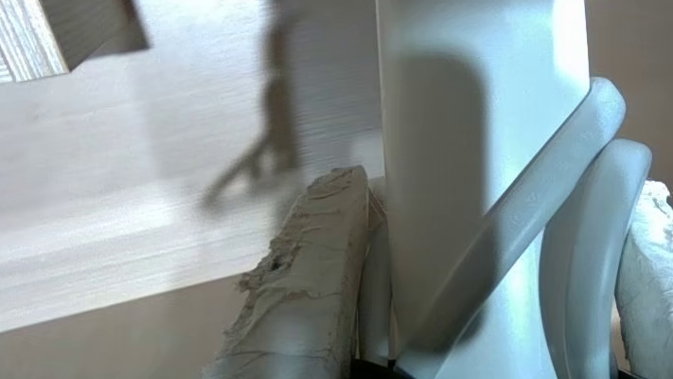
Q1. Measure the spot at pixel (168,225) to the spot at pixel (340,89), straight line. Measure in centimetres. Just the number.
A1. 12.9

Q2. Depth estimate for the spot at pixel (177,297), please. Measure in centimetres. Just the number.
A2. 39.2

Q3. How far back from the lens is the spot at pixel (343,141) in centimetres? Just the number.
A3. 37.1

Q4. Is the spot at pixel (340,89) more distant from the camera than 10 centimetres?
A4. Yes.

